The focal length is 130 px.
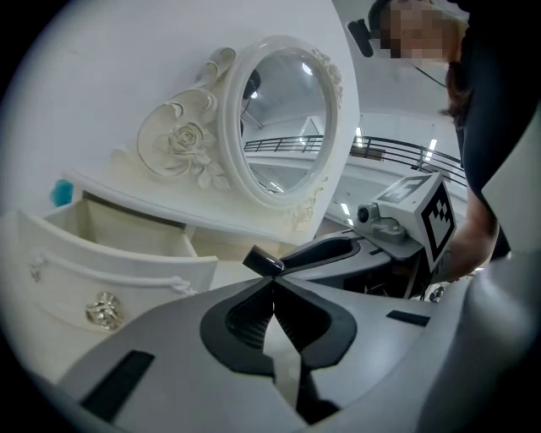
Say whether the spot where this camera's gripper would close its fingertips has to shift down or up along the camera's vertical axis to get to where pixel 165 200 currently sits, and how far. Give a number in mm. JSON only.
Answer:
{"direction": "up", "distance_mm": 82}

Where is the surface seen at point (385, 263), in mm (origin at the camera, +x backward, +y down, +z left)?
(-78, 38, -91)

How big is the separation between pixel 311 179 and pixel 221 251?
1.476 feet

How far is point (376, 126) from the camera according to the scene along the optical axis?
8.725 ft

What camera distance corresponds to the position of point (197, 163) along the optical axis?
0.226 metres

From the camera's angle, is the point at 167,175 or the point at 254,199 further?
the point at 254,199

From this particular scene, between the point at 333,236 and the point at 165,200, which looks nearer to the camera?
the point at 333,236

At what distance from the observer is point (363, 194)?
9.699 ft

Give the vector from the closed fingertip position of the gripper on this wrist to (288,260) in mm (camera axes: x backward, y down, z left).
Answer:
(-25, -4, -12)

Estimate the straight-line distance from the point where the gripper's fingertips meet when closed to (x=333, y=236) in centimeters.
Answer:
8.5

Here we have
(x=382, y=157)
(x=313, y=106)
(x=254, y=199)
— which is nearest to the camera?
(x=254, y=199)

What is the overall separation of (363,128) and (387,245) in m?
4.846

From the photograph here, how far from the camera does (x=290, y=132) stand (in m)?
4.433

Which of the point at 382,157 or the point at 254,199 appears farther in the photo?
the point at 382,157

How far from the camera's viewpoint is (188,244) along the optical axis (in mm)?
126

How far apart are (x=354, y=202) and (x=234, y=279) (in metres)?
4.419

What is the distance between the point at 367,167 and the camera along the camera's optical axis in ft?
7.024

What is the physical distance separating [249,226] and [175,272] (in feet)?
1.003

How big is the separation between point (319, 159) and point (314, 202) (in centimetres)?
20.6

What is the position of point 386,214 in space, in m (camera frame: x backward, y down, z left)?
(-0.106, -0.001, -0.121)

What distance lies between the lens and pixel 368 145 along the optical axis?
7.745ft

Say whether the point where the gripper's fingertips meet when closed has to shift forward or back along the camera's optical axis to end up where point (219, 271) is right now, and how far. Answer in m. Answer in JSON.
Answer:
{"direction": "forward", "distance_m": 0.102}

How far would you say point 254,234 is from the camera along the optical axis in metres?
0.247

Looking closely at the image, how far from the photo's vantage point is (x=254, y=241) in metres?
0.417

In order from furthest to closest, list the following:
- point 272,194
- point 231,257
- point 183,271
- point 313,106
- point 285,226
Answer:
point 313,106 → point 285,226 → point 272,194 → point 231,257 → point 183,271

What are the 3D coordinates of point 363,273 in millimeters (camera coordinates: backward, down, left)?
(-84, 46, -74)

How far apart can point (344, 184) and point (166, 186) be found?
3.720 metres
